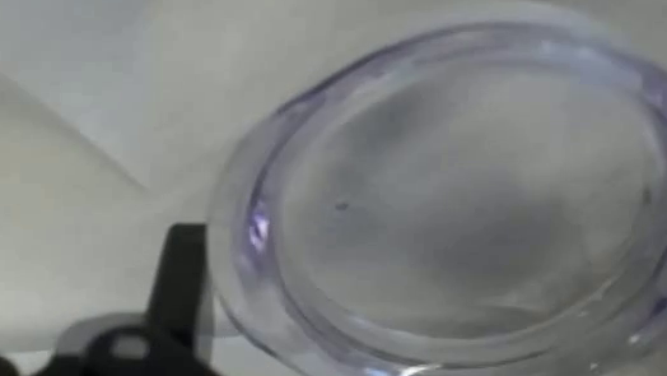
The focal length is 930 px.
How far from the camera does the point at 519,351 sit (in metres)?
0.169

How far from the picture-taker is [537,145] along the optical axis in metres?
0.185

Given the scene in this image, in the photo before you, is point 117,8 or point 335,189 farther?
point 335,189

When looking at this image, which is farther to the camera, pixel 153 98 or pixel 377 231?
pixel 377 231

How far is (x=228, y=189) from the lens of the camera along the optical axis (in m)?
0.174

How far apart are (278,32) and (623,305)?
0.251 ft

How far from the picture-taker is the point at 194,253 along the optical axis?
0.145 metres

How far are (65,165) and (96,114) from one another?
0.013 m

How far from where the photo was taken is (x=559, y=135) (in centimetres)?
18.4

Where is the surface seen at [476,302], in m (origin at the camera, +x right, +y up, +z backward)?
(0.030, -0.024, -0.203)

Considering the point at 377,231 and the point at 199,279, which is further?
the point at 377,231

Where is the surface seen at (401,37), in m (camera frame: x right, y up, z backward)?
(0.012, 0.027, -0.169)

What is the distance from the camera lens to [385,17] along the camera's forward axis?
0.546ft

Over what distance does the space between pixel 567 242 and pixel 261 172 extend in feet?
0.223

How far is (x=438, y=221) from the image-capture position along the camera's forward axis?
0.191 metres

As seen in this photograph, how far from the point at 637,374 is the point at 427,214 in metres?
0.072

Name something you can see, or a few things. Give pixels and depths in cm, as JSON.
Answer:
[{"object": "lid", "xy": [474, 203], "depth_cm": 19.0}]

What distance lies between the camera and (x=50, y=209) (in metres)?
0.179
